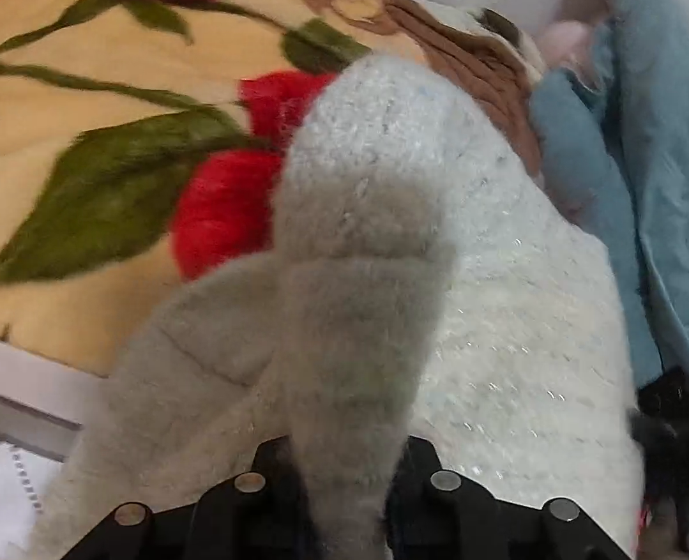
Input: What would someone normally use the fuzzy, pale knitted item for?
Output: It looks like a knitted garment, which would be worn to keep warm.
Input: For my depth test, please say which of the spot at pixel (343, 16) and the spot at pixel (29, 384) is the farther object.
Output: spot at pixel (343, 16)
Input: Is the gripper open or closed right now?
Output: It looks partly open, with a fold of fabric between its jaws.
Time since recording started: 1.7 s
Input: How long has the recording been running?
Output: 1.7 seconds
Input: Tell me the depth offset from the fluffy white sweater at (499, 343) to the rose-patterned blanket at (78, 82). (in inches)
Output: 3.2
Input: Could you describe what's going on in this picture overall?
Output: A pale, fuzzy knitted piece of fabric fills the middle of the view, with a fold of it rising up between the black gripper's jaws. Behind it is a yellow fabric with a red and green plant pattern, and some blue cloth lies off to the right.
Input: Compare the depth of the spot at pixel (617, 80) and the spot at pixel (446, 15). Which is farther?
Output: spot at pixel (446, 15)
